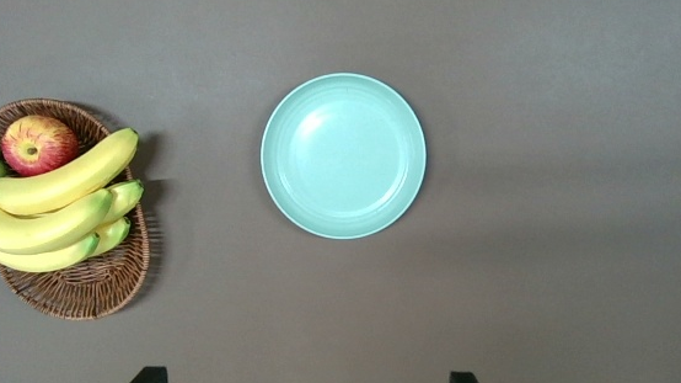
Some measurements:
Width across the pale mint plate @ 345,155, please. (Unit: m)
~0.200 metres
Estimate how far from the lens the pale mint plate @ 345,155 is. (Unit: m)
~0.591 metres
